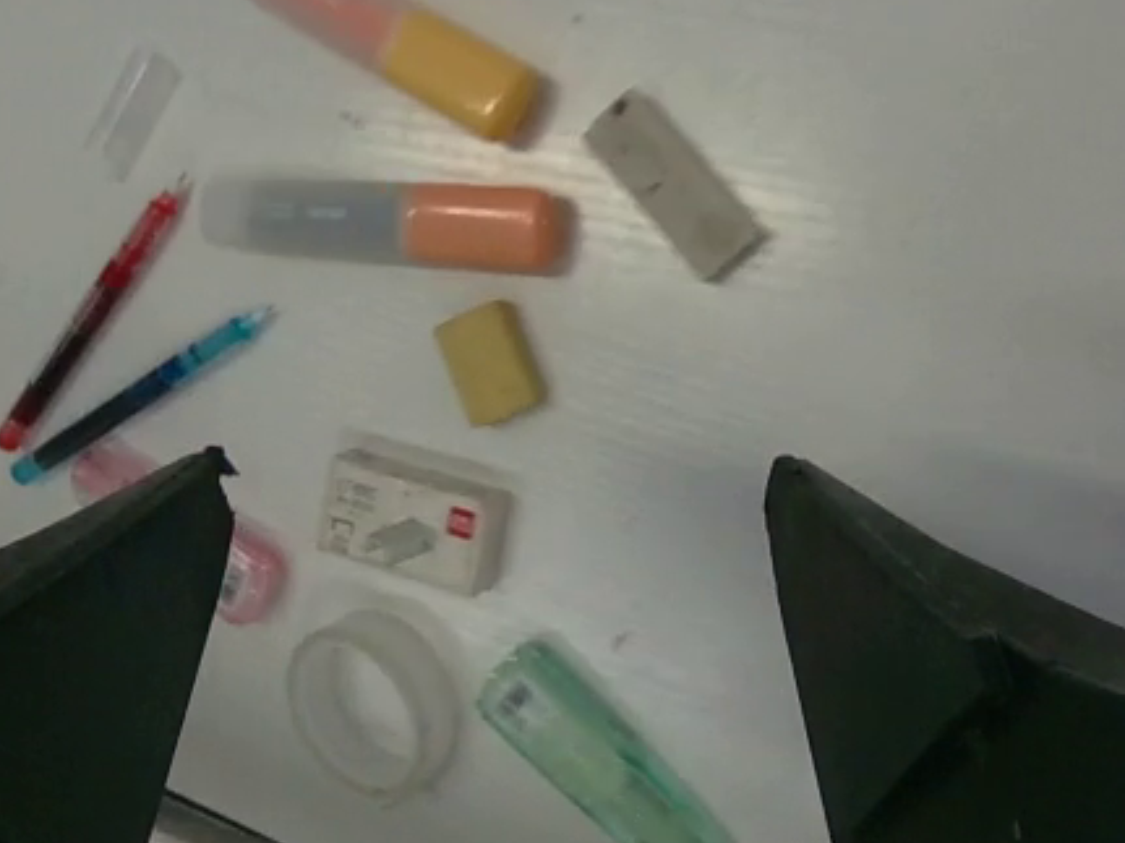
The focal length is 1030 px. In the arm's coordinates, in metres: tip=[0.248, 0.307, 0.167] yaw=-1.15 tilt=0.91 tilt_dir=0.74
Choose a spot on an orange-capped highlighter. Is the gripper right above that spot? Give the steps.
Orange-capped highlighter: at (416, 48)
Where the gripper would land: (710, 409)
Gap right in the picture ≈ -0.080 m
Gap up in the picture ≈ 0.102 m
Picture right, in the arm's axes = (cos(yaw), sin(yaw)) = (cos(-1.15), sin(-1.15)) = (0.408, -0.913)
Picture up, in the arm's axes = (-sin(yaw), cos(yaw)) = (0.913, 0.408)
Move = gap right * picture right + gap up * picture up = -0.080 * (0.408, -0.913) + 0.102 * (0.913, 0.408) = (0.060, 0.115) m
Target = tip + move = (0.248, 0.307) + (0.060, 0.115) = (0.308, 0.422) m
Distance to move = sqrt(0.060^2 + 0.115^2) = 0.130 m
Lined up (within 0.02 m)? 0.130 >= 0.02, so no
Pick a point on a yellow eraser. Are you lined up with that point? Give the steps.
Yellow eraser: at (486, 348)
Where the gripper would land: (710, 409)
Gap right in the picture ≈ -0.062 m
Gap up in the picture ≈ 0.017 m
Picture right, in the arm's axes = (cos(yaw), sin(yaw)) = (cos(-1.15), sin(-1.15)) = (0.408, -0.913)
Picture up, in the arm's axes = (-sin(yaw), cos(yaw)) = (0.913, 0.408)
Move = gap right * picture right + gap up * picture up = -0.062 * (0.408, -0.913) + 0.017 * (0.913, 0.408) = (-0.010, 0.064) m
Target = tip + move = (0.248, 0.307) + (-0.010, 0.064) = (0.238, 0.371) m
Distance to move = sqrt((-0.010)^2 + 0.064^2) = 0.065 m
Lined up (within 0.02 m)? 0.065 >= 0.02, so no
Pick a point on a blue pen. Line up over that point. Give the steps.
Blue pen: at (241, 332)
Where the gripper would land: (710, 409)
Gap right in the picture ≈ -0.149 m
Gap up in the picture ≈ 0.020 m
Picture right, in the arm's axes = (cos(yaw), sin(yaw)) = (cos(-1.15), sin(-1.15)) = (0.408, -0.913)
Picture up, in the arm's axes = (-sin(yaw), cos(yaw)) = (0.913, 0.408)
Move = gap right * picture right + gap up * picture up = -0.149 * (0.408, -0.913) + 0.020 * (0.913, 0.408) = (-0.043, 0.144) m
Target = tip + move = (0.248, 0.307) + (-0.043, 0.144) = (0.205, 0.451) m
Distance to move = sqrt((-0.043)^2 + 0.144^2) = 0.150 m
Lined up before moving (within 0.02 m)? 0.150 >= 0.02, so no
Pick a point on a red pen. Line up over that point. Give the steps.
Red pen: at (150, 230)
Where the gripper would land: (710, 409)
Gap right in the picture ≈ -0.185 m
Gap up in the picture ≈ 0.054 m
Picture right, in the arm's axes = (cos(yaw), sin(yaw)) = (cos(-1.15), sin(-1.15)) = (0.408, -0.913)
Picture up, in the arm's axes = (-sin(yaw), cos(yaw)) = (0.913, 0.408)
Move = gap right * picture right + gap up * picture up = -0.185 * (0.408, -0.913) + 0.054 * (0.913, 0.408) = (-0.026, 0.191) m
Target = tip + move = (0.248, 0.307) + (-0.026, 0.191) = (0.222, 0.498) m
Distance to move = sqrt((-0.026)^2 + 0.191^2) = 0.193 m
Lined up before moving (within 0.02 m)? 0.193 >= 0.02, so no
